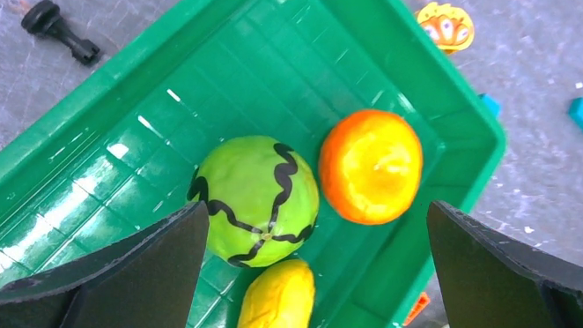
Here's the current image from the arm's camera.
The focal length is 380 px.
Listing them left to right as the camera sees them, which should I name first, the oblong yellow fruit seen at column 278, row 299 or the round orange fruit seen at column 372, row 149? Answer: the oblong yellow fruit
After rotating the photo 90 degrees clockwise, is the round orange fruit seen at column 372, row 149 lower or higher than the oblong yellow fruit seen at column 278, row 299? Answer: lower
